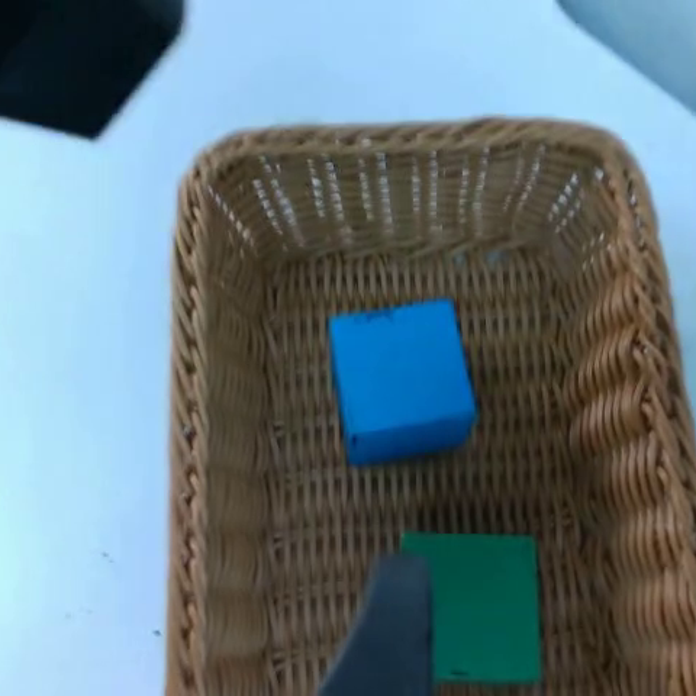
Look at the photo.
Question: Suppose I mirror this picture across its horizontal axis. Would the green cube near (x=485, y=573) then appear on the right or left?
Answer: right

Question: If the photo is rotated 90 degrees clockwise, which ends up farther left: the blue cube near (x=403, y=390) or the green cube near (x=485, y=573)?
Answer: the green cube

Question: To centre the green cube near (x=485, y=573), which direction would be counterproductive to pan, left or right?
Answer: left

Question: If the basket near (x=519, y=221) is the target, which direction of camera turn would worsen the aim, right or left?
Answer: left

